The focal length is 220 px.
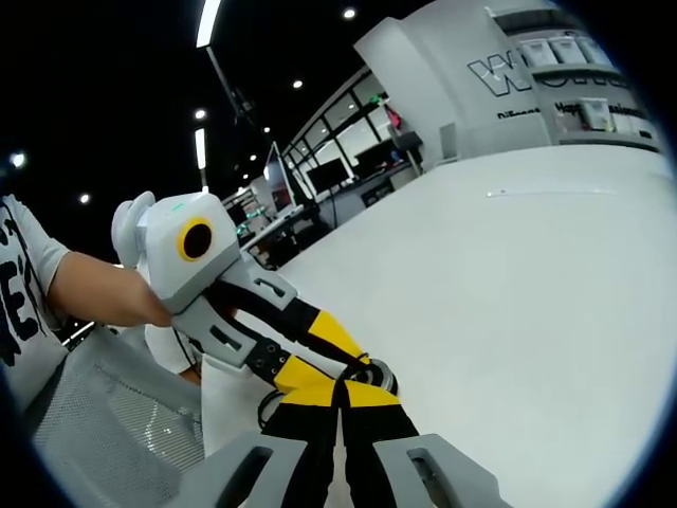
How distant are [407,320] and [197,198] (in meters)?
0.194

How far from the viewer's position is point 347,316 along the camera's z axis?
24.6 centimetres

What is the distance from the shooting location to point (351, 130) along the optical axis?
3.282 m

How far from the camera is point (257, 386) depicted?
205 mm

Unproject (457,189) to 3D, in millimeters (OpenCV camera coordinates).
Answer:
(286, -195, 469)

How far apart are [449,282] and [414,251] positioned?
0.107 metres

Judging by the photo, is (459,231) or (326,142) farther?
(326,142)

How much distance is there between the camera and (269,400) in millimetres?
180

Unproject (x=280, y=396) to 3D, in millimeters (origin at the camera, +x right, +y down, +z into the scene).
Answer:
(-56, 118, 180)

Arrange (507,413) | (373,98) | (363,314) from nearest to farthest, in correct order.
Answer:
1. (507,413)
2. (363,314)
3. (373,98)

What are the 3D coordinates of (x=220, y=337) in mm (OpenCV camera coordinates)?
(-79, 44, 128)

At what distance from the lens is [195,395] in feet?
0.805

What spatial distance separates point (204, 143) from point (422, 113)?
268.3cm

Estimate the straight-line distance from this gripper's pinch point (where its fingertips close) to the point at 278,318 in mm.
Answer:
60

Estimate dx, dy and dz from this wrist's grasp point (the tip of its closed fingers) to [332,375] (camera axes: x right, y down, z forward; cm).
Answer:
(-1.1, 2.8, 5.1)

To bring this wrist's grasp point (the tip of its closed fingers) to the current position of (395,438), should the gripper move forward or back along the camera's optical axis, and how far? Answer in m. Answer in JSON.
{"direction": "back", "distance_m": 0.071}

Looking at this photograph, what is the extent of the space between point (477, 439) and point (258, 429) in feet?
0.553

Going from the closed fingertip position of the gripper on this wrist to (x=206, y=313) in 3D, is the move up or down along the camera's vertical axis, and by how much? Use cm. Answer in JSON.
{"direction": "up", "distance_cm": 3.1}

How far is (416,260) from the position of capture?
0.281m

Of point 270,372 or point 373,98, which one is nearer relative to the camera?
point 270,372

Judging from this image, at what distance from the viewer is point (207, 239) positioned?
12.8 cm

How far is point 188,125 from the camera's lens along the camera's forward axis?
6.054 feet

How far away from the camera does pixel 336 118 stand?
3.273m

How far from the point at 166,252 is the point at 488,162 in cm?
88.8

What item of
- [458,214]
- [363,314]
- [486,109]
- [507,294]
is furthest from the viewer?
[486,109]

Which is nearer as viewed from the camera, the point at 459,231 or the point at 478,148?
the point at 459,231

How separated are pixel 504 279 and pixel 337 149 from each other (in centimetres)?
418.5
